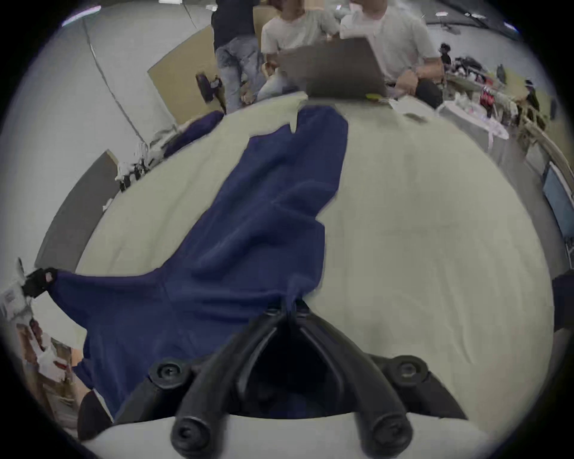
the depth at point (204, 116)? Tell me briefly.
Looks like 656 millimetres.
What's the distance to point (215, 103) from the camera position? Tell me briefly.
Around 1366 millimetres.
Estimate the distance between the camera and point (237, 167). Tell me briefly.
Roughly 264 millimetres from the viewpoint.
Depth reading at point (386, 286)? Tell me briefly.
Maybe 115 millimetres.
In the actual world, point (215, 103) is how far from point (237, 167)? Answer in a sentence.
They're about 1778 millimetres apart.
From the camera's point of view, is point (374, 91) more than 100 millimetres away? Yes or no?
yes
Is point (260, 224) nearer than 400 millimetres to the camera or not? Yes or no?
yes
